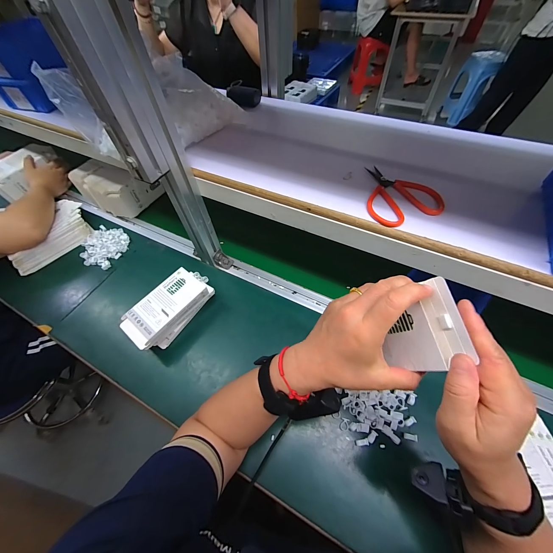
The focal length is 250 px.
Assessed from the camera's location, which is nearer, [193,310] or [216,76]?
[193,310]

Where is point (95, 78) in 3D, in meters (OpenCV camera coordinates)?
(-0.189, -0.206, 0.257)

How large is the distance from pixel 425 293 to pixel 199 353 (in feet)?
1.322

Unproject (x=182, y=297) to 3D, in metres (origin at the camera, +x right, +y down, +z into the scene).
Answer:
(-0.173, 0.040, 0.457)

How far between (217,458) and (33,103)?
30.72 inches

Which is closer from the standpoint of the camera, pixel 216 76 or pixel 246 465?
pixel 246 465

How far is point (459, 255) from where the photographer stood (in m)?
0.304

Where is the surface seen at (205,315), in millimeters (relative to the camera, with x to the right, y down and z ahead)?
(-150, 83, 524)

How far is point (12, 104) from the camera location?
0.551 metres

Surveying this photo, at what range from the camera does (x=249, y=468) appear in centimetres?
36.7

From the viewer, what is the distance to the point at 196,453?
27.9cm

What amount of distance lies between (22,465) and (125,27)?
1435 mm

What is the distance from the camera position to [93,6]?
0.237 metres

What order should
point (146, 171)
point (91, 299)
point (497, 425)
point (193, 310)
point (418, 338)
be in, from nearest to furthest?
point (497, 425) < point (418, 338) < point (146, 171) < point (193, 310) < point (91, 299)

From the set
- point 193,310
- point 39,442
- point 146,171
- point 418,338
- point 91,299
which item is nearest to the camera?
point 418,338

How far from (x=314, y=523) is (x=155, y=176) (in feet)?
1.762

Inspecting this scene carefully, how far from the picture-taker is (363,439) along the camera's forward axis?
0.380 m

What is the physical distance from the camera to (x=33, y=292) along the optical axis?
0.563 meters

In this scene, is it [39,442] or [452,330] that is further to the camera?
[39,442]

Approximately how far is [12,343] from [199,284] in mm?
589

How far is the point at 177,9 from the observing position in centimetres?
92.8

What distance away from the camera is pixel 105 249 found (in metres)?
0.609

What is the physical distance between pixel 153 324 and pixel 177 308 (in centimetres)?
4.7
